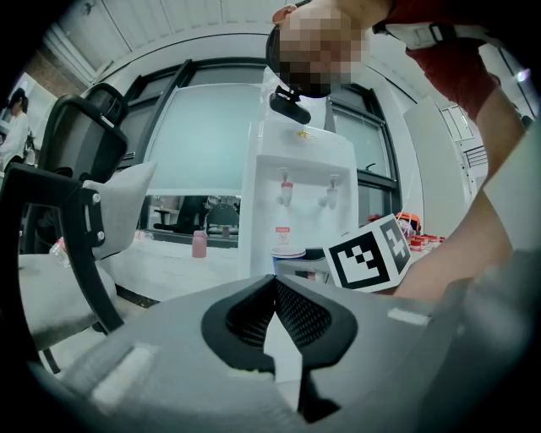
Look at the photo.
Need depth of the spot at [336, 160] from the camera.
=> ~11.5 inches.
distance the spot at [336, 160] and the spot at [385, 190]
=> ~57.8 inches.
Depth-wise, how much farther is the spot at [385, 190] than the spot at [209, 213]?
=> ~8.6 inches.
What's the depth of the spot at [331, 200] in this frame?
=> ~10.8 inches.
